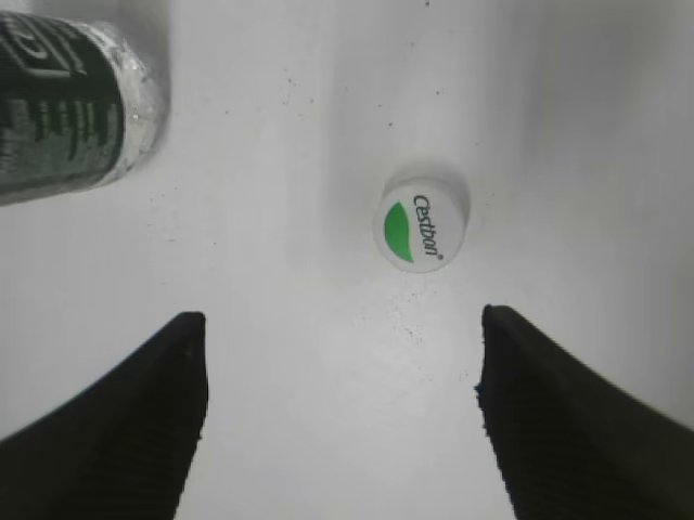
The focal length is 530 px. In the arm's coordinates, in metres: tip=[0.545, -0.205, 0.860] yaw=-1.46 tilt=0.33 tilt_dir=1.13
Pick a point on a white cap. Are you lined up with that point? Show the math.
White cap: at (420, 222)
Where the gripper would land: (392, 270)
Gap right in the image ≈ 0.009 m
Gap up in the image ≈ 0.017 m
Image right, in the arm's axes = (cos(yaw), sin(yaw)) = (cos(-1.46), sin(-1.46)) = (0.111, -0.994)
Image up, in the arm's axes = (-sin(yaw), cos(yaw)) = (0.994, 0.111)
Move = gap right × image right + gap up × image up = 0.009 × (0.111, -0.994) + 0.017 × (0.994, 0.111) = (0.018, -0.007) m
Goal = tip + move = (0.545, -0.205) + (0.018, -0.007) = (0.563, -0.212) m
Length of the move = √(0.018² + (-0.007)²) = 0.019 m
Lined up (within 0.02 m)? 0.019 < 0.02, so yes
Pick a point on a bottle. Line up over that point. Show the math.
Bottle: at (82, 105)
Where the gripper would land: (392, 270)
Gap right in the image ≈ -0.087 m
Gap up in the image ≈ 0.054 m
Image right, in the arm's axes = (cos(yaw), sin(yaw)) = (cos(-1.46), sin(-1.46)) = (0.111, -0.994)
Image up, in the arm's axes = (-sin(yaw), cos(yaw)) = (0.994, 0.111)
Move = gap right × image right + gap up × image up = -0.087 × (0.111, -0.994) + 0.054 × (0.994, 0.111) = (0.044, 0.092) m
Goal = tip + move = (0.545, -0.205) + (0.044, 0.092) = (0.589, -0.113) m
Length of the move = √(0.044² + 0.092²) = 0.102 m
Already lined up (within 0.02 m)? 0.102 ≥ 0.02, so no
